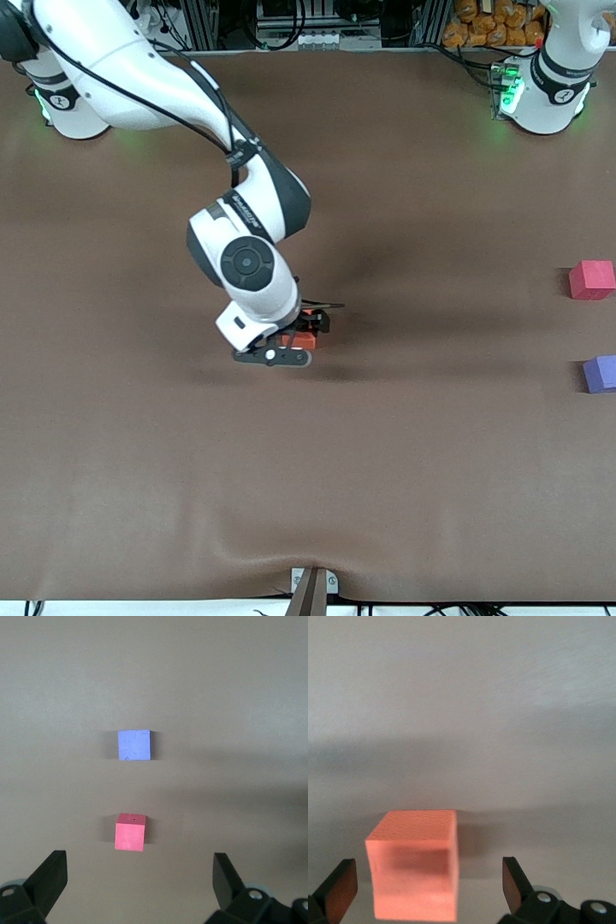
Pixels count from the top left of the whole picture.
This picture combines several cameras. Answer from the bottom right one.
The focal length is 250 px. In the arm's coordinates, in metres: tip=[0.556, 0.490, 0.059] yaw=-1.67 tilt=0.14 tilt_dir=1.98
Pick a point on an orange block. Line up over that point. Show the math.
Orange block: pixel (413, 863)
Where the gripper would land: (429, 861)
Error right in the picture ≈ -0.009 m
Error up in the picture ≈ 0.003 m
Picture right, in the arm's axes = (cos(yaw), sin(yaw)) = (cos(-1.67), sin(-1.67)) = (-0.099, -0.995)
Picture up, in the arm's axes = (-sin(yaw), cos(yaw)) = (0.995, -0.099)
Move = error right × picture right + error up × picture up = -0.009 × (-0.099, -0.995) + 0.003 × (0.995, -0.099) = (0.004, 0.009) m
Target = tip + move = (0.556, 0.490) + (0.004, 0.009) = (0.560, 0.499) m
Distance to move = √(0.004² + 0.009²) = 0.010 m
Lined up already (within 0.02 m)? 0.010 < 0.02, so yes
